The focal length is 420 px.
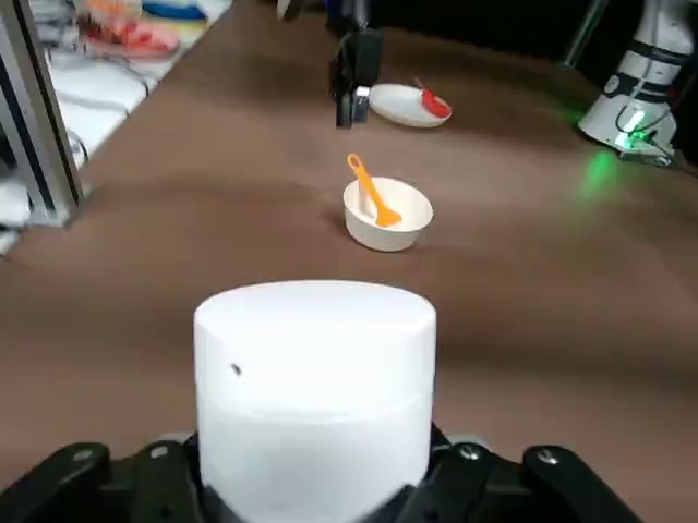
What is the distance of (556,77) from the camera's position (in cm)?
133.2

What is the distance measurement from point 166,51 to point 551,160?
0.843m

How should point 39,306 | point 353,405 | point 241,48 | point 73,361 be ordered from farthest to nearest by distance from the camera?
point 241,48, point 39,306, point 73,361, point 353,405

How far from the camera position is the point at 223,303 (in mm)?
104

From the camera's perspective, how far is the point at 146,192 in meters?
0.554

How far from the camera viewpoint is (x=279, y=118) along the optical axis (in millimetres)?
779

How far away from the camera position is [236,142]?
0.687 meters

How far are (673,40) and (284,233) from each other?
0.880 meters

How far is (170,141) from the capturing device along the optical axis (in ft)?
2.147

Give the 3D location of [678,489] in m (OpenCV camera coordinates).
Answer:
(0.295, 0.200, 0.379)

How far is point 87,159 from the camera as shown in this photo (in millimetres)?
583

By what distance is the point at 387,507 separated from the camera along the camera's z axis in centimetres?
9.0

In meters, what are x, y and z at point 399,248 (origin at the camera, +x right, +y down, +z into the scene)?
(0.063, -0.024, 0.548)

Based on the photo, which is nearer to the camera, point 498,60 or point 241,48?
point 241,48

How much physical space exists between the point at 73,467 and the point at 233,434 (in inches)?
1.71

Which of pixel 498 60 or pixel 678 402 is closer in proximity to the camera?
pixel 678 402

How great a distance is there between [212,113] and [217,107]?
0.096 ft
